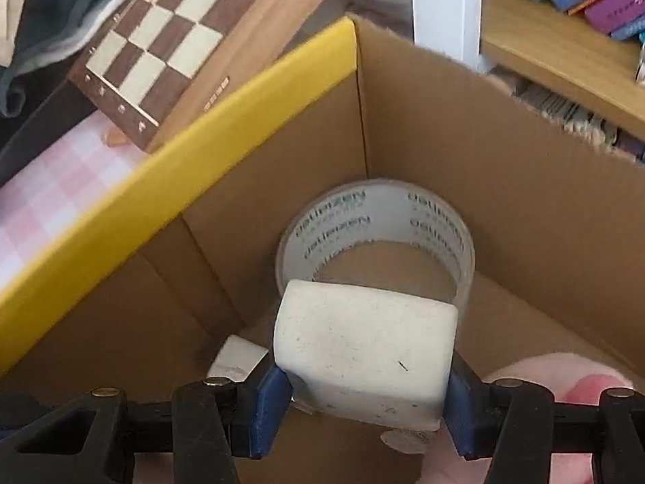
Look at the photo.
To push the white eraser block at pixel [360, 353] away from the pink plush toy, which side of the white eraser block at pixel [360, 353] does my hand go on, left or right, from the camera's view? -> right
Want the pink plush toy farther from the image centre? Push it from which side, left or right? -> left
